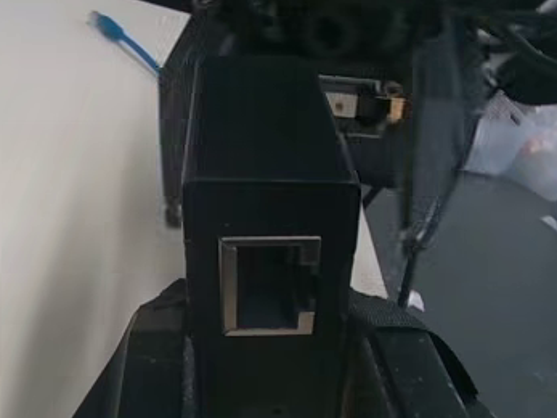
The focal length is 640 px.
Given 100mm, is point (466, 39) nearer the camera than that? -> No.
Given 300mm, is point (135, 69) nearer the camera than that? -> No.
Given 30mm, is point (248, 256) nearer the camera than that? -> No.
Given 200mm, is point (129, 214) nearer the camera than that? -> No.
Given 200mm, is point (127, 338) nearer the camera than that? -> Yes.
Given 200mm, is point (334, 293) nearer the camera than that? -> Yes.
